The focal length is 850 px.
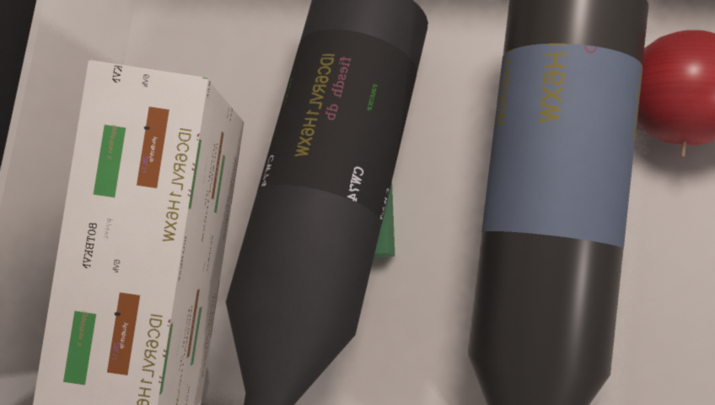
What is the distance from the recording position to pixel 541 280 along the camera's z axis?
0.492 meters

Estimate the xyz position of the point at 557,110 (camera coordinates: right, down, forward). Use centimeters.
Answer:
(11.9, -5.4, 50.1)

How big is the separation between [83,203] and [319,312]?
162mm

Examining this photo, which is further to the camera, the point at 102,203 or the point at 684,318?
the point at 684,318

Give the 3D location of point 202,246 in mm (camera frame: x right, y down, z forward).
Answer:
(-91, 26, 497)

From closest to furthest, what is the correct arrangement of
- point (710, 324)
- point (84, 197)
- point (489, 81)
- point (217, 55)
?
point (84, 197)
point (710, 324)
point (489, 81)
point (217, 55)

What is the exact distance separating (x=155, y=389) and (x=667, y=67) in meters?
0.366

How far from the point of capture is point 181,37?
712 millimetres

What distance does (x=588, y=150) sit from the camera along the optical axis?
497mm

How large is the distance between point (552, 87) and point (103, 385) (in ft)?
0.993

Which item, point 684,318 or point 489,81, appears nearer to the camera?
point 684,318

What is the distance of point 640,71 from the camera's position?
524mm

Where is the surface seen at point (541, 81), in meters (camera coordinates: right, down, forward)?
(0.111, -0.073, 0.508)

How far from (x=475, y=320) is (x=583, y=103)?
0.478ft

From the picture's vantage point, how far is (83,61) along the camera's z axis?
66.5 centimetres

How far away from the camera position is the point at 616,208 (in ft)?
1.657

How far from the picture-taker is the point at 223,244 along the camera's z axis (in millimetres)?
587

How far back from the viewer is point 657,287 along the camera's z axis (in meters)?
0.588

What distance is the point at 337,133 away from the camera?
0.549m

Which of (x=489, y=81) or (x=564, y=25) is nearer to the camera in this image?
(x=564, y=25)

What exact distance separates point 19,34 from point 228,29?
20.1cm

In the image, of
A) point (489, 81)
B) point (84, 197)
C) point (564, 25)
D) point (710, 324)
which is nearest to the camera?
point (84, 197)

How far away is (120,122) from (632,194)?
363mm
